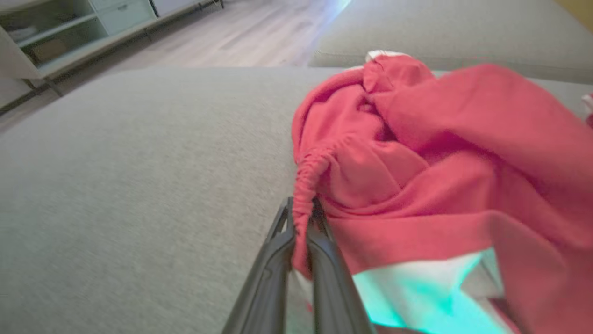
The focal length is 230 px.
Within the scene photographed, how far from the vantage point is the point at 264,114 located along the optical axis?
0.242m

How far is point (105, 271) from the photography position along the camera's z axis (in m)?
0.144

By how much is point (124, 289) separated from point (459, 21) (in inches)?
24.58

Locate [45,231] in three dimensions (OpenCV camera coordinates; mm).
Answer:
(-206, 52, 176)

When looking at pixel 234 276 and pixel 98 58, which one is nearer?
pixel 234 276

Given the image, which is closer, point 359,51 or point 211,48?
point 359,51

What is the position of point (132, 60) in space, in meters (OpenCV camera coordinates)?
(-1.253, -0.814, 1.782)

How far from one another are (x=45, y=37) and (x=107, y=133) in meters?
1.894

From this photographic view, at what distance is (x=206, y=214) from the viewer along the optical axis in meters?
0.161

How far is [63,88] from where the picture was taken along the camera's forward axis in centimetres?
158.4

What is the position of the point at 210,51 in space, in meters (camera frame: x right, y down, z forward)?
(-0.590, -0.793, 1.640)

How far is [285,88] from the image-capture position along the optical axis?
285 mm

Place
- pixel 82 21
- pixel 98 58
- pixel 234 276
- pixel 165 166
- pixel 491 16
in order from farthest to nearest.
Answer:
1. pixel 98 58
2. pixel 82 21
3. pixel 491 16
4. pixel 165 166
5. pixel 234 276

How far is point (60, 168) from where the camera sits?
0.232 meters

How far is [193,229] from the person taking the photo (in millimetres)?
155

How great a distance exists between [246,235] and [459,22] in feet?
1.803

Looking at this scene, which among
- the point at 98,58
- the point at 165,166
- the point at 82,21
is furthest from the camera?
the point at 98,58

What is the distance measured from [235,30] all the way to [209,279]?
2186mm

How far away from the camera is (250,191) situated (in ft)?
0.556

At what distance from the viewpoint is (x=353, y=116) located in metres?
0.157

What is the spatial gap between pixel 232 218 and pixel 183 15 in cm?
323.8

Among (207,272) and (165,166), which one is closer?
(207,272)

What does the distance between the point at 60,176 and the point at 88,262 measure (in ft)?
0.428
